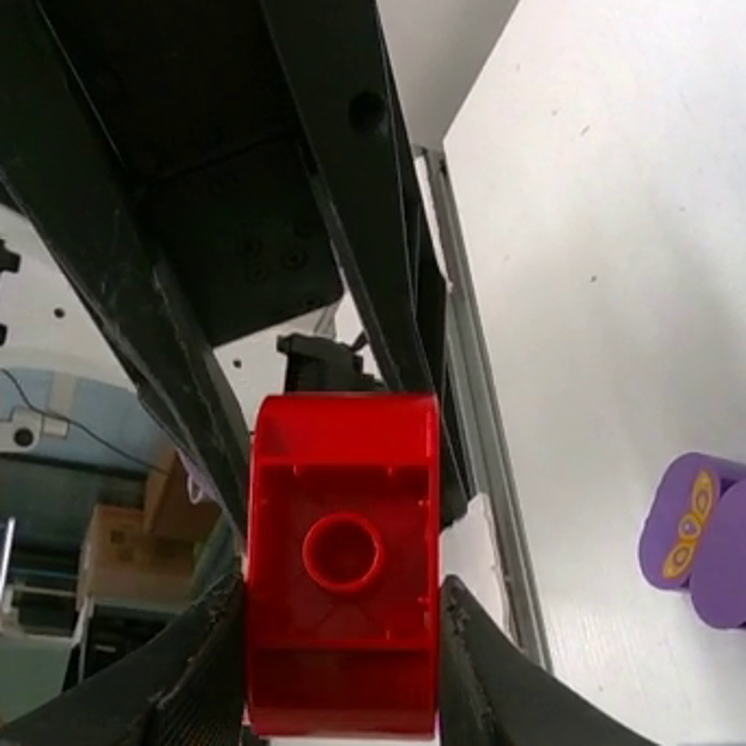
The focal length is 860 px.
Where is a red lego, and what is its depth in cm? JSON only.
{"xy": [344, 470], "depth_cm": 13.5}
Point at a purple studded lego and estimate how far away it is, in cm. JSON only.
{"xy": [744, 542], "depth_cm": 34.2}
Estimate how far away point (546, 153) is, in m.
0.60
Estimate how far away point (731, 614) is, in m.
0.34
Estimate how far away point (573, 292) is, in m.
0.55
